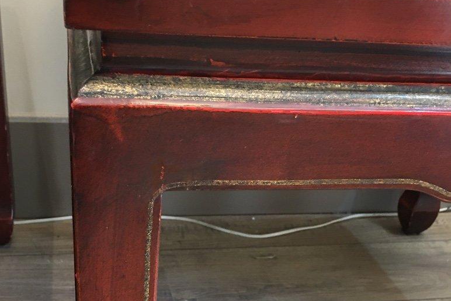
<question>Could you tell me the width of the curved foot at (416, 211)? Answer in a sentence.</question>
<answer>To grasp the curved foot at (416, 211), the gripper must open about 56 millimeters.</answer>
